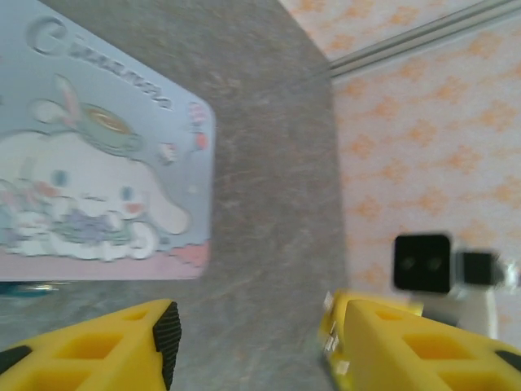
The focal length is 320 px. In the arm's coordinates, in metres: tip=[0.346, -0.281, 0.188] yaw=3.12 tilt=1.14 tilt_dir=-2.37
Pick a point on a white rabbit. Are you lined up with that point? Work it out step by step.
White rabbit: at (96, 191)
Going straight down, the gripper lands at: (17, 299)
Gap right in the picture ≈ 0.000 m
Gap up in the picture ≈ 0.055 m
Picture right, in the arm's axes = (cos(yaw), sin(yaw)) = (cos(3.12), sin(3.12)) = (-1.000, 0.022)
Picture up, in the arm's axes = (-sin(yaw), cos(yaw)) = (-0.022, -1.000)
Move = gap right × picture right + gap up × picture up = 0.000 × (-1.000, 0.022) + 0.055 × (-0.022, -1.000) = (-0.001, -0.055) m
New position = tip + move = (0.346, -0.281) + (-0.001, -0.055) = (0.345, -0.336) m
Distance to move = √((-0.001)² + (-0.055)²) = 0.055 m
Lined up (within 0.02 m)? 0.055 ≥ 0.02, so no
